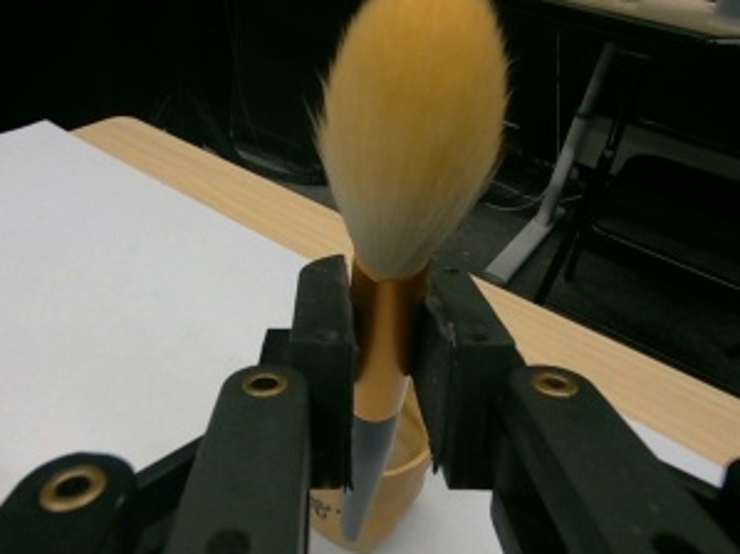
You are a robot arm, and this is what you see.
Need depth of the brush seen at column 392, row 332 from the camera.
9.4 centimeters.
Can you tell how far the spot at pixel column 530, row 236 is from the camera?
168.4 centimeters.
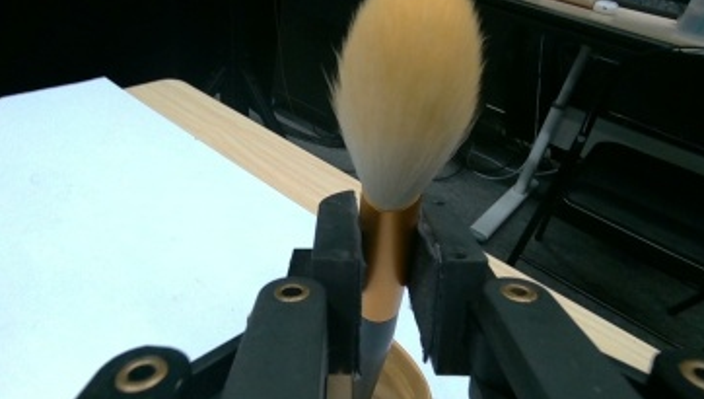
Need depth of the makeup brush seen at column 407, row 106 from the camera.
7.0 centimeters.
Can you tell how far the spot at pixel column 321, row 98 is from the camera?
166.8 centimeters.
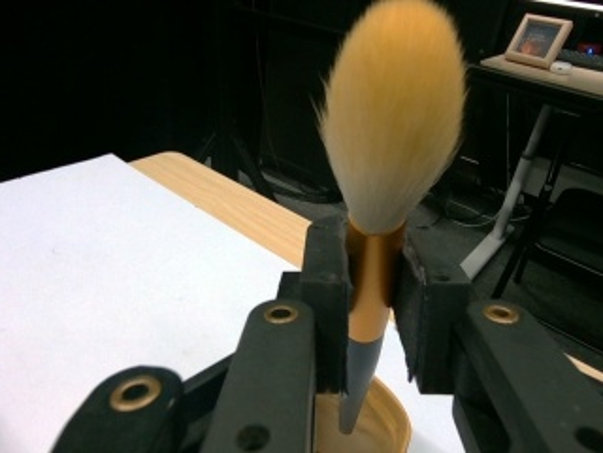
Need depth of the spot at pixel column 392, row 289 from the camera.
9.6 centimeters.
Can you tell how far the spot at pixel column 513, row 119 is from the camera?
156.4 centimeters.
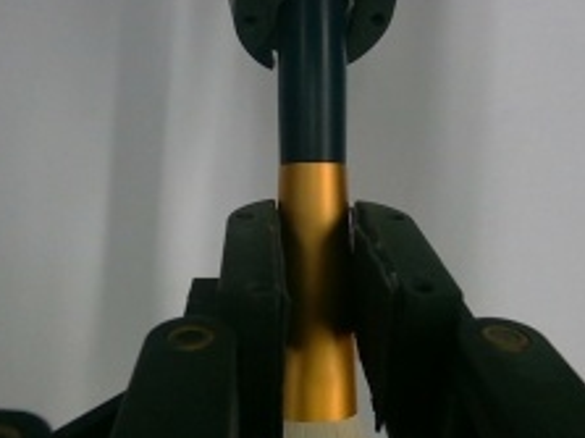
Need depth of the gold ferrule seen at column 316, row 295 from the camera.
8.6 centimeters.
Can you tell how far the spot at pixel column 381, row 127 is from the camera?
18.0 centimeters.
